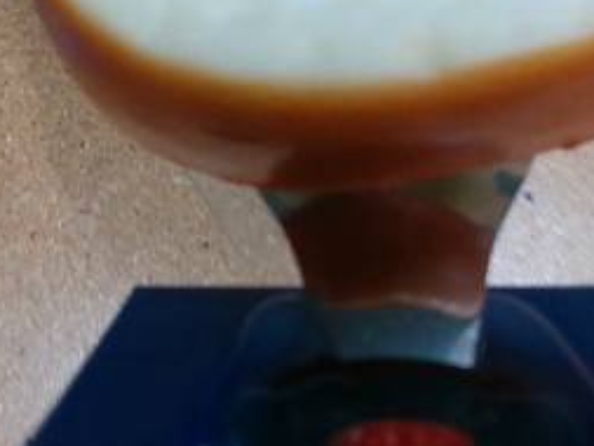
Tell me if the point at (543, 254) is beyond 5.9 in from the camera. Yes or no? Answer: yes
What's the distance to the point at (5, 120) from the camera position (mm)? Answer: roughly 282 mm
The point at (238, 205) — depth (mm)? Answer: roughly 275 mm
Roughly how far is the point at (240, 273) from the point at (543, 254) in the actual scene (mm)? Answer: roughly 115 mm
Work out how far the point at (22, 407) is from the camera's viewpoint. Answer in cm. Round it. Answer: roughly 27 cm
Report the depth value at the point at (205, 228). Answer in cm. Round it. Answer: roughly 27 cm
